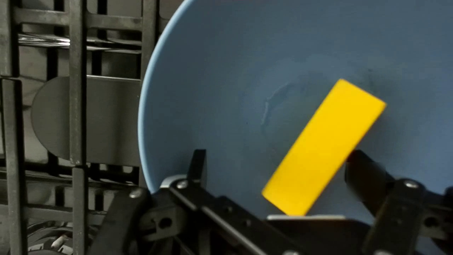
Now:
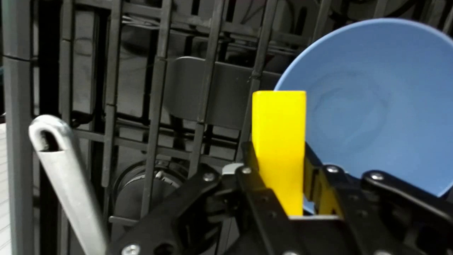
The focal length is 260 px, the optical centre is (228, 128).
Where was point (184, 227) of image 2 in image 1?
on the gripper
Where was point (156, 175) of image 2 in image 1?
[52, 245]
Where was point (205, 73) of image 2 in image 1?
[72, 92]
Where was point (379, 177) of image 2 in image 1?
on the gripper
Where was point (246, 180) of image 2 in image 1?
on the gripper
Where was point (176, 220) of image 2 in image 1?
on the gripper
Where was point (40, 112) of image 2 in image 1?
out of view
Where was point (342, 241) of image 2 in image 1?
on the gripper
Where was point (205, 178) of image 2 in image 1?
on the gripper
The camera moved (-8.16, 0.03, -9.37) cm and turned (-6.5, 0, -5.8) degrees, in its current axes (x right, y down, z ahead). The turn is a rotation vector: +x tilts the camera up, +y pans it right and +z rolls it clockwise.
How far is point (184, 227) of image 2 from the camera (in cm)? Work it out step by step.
Same point in image 1: it moves with the camera, so can't triangulate
Estimated depth ≈ 9.6 cm
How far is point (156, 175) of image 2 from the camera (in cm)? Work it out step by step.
Same point in image 1: (52, 245)
Lens distortion: small
With the camera's turn undone = (52, 245) rotated by (6.5, 0, 5.8) degrees = (50, 194)
Disparity in x = 50 − 156 = -106 px
Pixels from centre = 50 − 228 = -178 px
Depth = (focal length × move right − pixels from centre × move ahead) ÷ disparity = (260 × (-8.16) − (-178) × (-9.37)) ÷ (-106) = (-2121.6 − 1667.86) ÷ (-106) = -3789.46 ÷ (-106) = 35.7 cm
